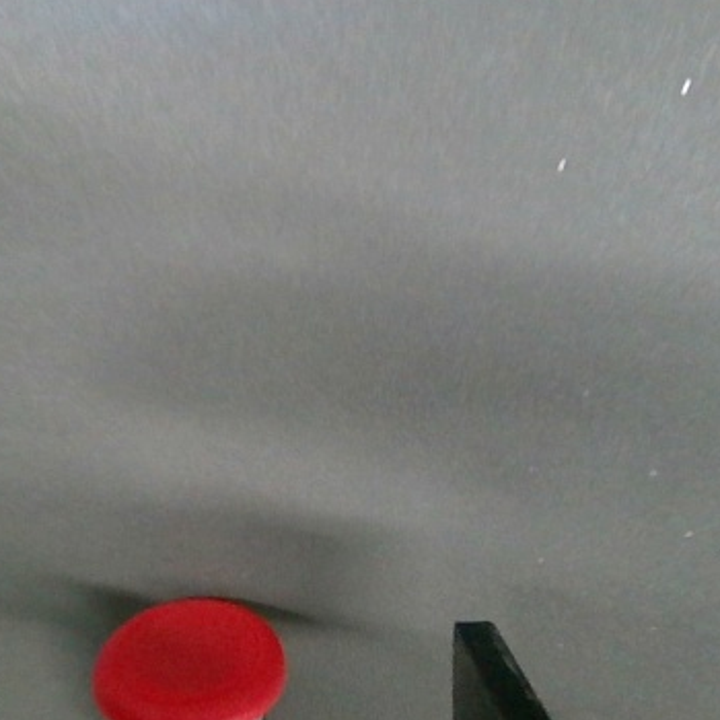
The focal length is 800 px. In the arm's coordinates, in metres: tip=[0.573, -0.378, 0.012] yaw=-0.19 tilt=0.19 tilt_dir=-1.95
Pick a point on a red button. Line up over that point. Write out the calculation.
Red button: at (192, 669)
Spot straight below the gripper: (223, 676)
Error right in the image ≈ -0.006 m
Error up in the image ≈ 0.005 m
Image right, in the arm's axes = (cos(yaw), sin(yaw)) = (cos(-0.19), sin(-0.19)) = (0.982, -0.189)
Image up, in the arm's axes = (-sin(yaw), cos(yaw)) = (0.189, 0.982)
Move = error right × image right + error up × image up = -0.006 × (0.982, -0.189) + 0.005 × (0.189, 0.982) = (-0.005, 0.006) m
New position = tip + move = (0.573, -0.378) + (-0.005, 0.006) = (0.568, -0.372) m
Distance to move = √((-0.005)² + 0.006²) = 0.008 m
Lined up to begin with (within 0.02 m)? 0.008 < 0.02, so yes
